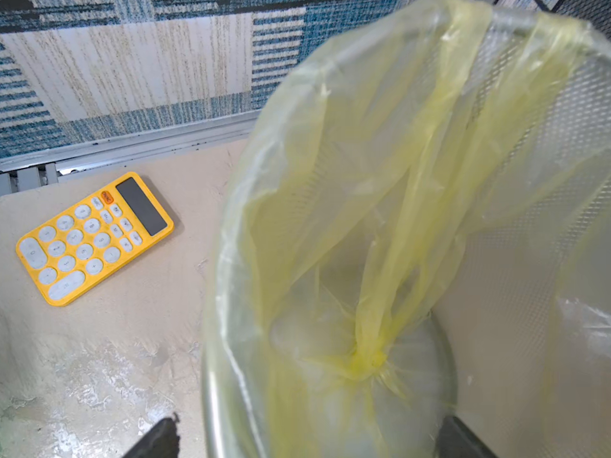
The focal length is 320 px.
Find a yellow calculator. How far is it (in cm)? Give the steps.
Pixel: (93, 236)
Edge pixels: (73, 205), (115, 271)
Size in the image = √((115 − 73)² + (271 − 205)²) = 78 px
Actual size ≈ 8.5 cm
Depth = focal length × actual size ÷ size in the image = 320 × 8.5 ÷ 78 = 34.9 cm
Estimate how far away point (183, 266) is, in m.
0.36
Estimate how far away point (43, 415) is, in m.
0.30
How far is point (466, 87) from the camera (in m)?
0.16
